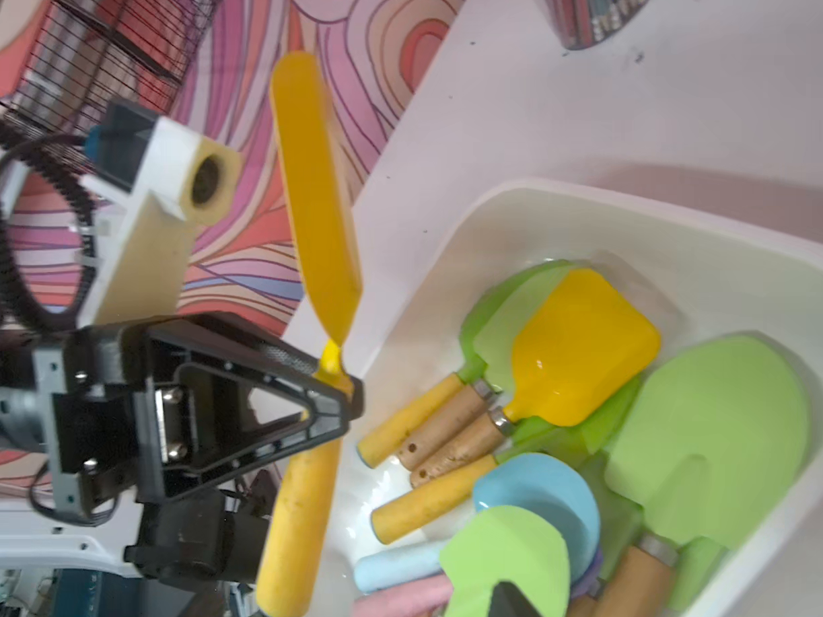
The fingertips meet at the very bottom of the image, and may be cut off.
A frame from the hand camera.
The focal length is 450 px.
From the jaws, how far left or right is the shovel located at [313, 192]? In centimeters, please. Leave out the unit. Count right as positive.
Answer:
-1.5
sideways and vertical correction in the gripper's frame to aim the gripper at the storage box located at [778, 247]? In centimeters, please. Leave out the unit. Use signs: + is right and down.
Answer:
[17.0, -4.1]
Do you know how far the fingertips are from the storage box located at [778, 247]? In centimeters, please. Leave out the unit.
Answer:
21.1
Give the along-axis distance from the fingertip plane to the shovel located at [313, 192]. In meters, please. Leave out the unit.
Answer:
0.095
